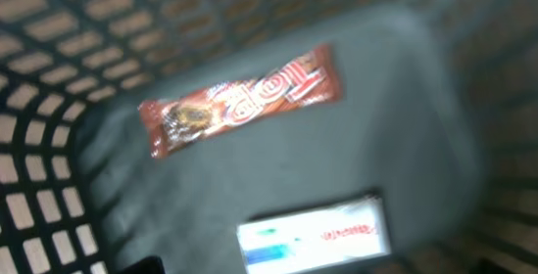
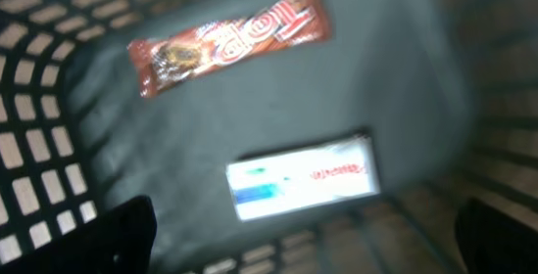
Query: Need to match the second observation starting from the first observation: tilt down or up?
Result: down
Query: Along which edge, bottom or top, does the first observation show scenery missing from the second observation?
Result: top
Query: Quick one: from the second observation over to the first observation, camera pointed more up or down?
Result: up
